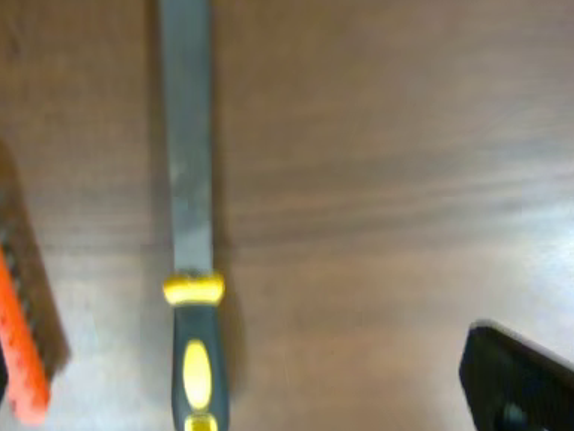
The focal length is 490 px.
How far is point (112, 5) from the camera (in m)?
0.169
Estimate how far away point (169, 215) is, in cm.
20.5
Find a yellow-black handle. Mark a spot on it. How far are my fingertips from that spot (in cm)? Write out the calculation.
Where the fingertips would meet: pixel (233, 351), depth: about 9.5 cm
Yellow-black handle: pixel (194, 293), depth: about 20.5 cm
Ahead = object depth - fingertip depth = 20.5 - 9.5 = 11.0 cm
Right of the fingertips: about -1.7 cm
Down from the fingertips: about 1.4 cm
Straight-line distance = sqrt(ahead^2 + right^2 + down^2) = sqrt(11.0^2 + (-1.7)^2 + 1.4^2) = 11.2 cm
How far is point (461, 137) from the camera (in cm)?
18.7
